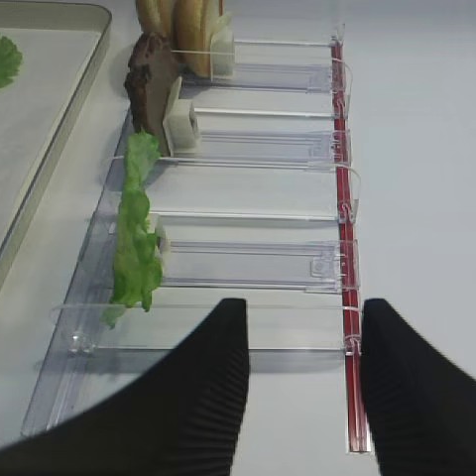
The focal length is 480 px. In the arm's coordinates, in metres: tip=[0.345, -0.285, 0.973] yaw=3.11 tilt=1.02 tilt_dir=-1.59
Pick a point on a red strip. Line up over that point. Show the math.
Red strip: pixel (357, 420)
Going straight down, the gripper lands at: (309, 463)
Gap right in the picture ~ 0.026 m
Gap up in the picture ~ 0.023 m
Picture right, in the arm's axes = (cos(yaw), sin(yaw)) = (cos(3.11), sin(3.11)) = (-1.000, 0.032)
Picture up, in the arm's axes = (-sin(yaw), cos(yaw)) = (-0.032, -1.000)
Move = gap right * picture right + gap up * picture up = 0.026 * (-1.000, 0.032) + 0.023 * (-0.032, -1.000) = (-0.027, -0.022) m
Goal = tip + move = (0.345, -0.285) + (-0.027, -0.022) = (0.318, -0.307) m
Distance to move = sqrt((-0.027)**2 + (-0.022)**2) = 0.035 m
Lined up before the move (within 0.02 m)? 0.035 >= 0.02, so no
